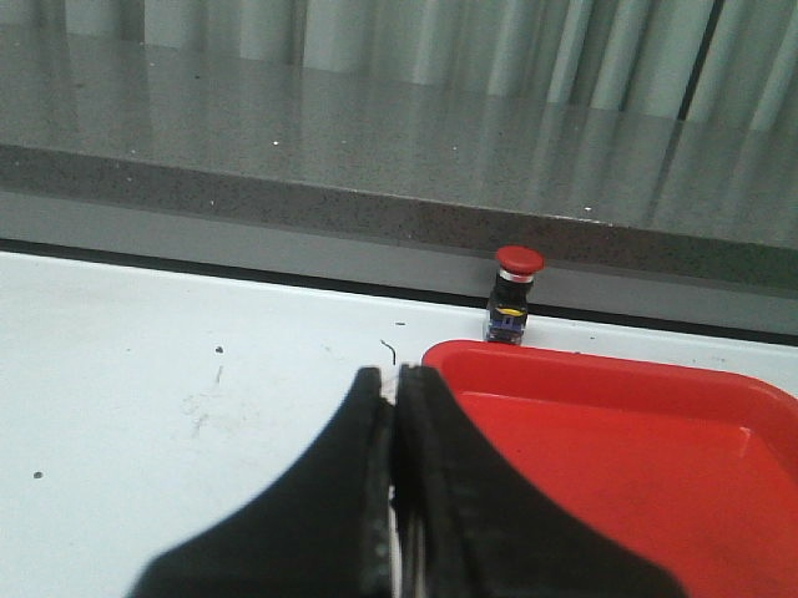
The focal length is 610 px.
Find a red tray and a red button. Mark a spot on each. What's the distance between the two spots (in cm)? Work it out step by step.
Red tray: pixel (671, 457), depth ≈ 39.7 cm
Red button: pixel (519, 261), depth ≈ 47.0 cm
Gap in the image plane ≈ 15.3 cm
Depth gap = 47.0 - 39.7 = 7.3 cm
Straight-line distance = sqrt(gap in the image plane^2 + depth gap^2) = sqrt(15.3^2 + 7.3^2) = 17.0 cm
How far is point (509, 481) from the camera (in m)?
0.079
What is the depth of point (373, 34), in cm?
107.9
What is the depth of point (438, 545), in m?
0.072
